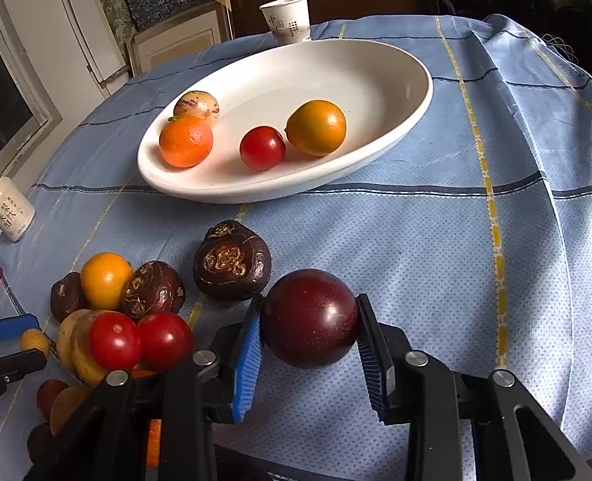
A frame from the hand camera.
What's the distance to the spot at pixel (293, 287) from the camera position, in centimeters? 10.9 centimeters
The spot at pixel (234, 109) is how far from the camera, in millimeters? 286 millimeters
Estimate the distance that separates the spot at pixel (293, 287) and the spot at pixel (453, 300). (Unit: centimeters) 7.8 centimeters
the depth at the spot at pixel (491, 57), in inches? 9.0 inches
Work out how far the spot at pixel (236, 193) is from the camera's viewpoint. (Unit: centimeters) 15.3 centimeters
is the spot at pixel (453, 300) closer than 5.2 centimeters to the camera no
